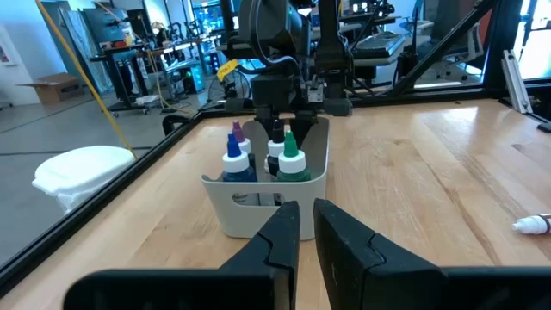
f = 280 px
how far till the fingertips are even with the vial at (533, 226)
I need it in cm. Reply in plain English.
The approach depth from the fingertips to the vial at (533, 226) is about 13.7 centimetres.
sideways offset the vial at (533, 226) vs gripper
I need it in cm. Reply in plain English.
Measured left/right from the fingertips, the vial at (533, 226) sits 24.0 centimetres to the right.
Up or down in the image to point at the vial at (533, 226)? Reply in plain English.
In this camera frame, the fingers aim at the vial at (533, 226) once they move down.
